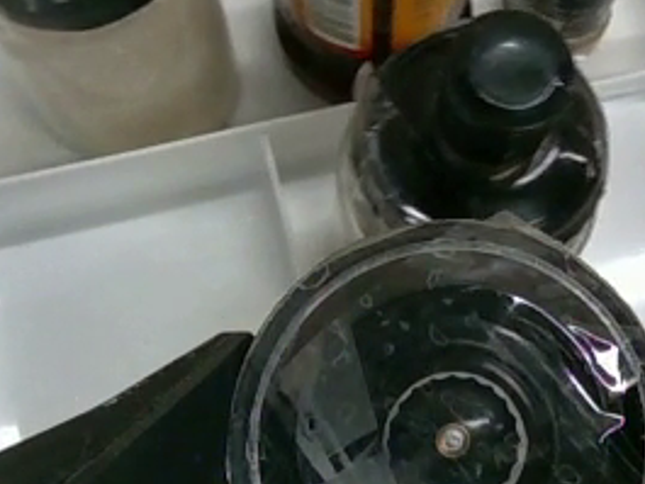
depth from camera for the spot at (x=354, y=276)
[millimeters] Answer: 134 millimeters
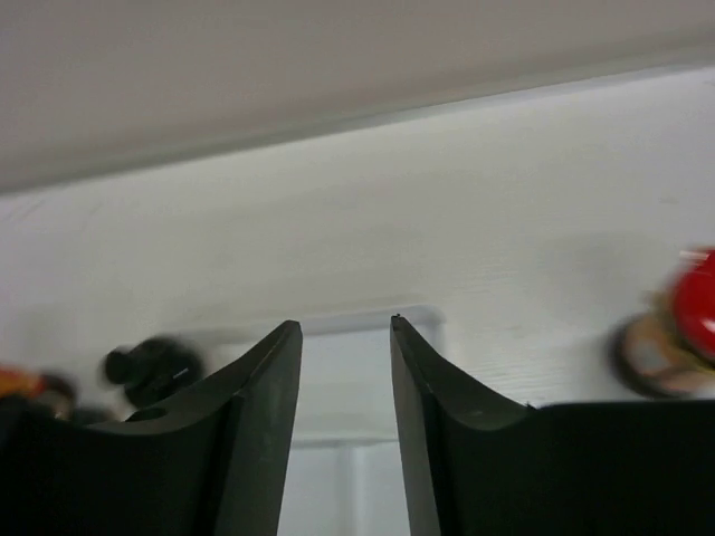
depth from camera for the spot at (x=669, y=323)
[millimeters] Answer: 226 millimeters
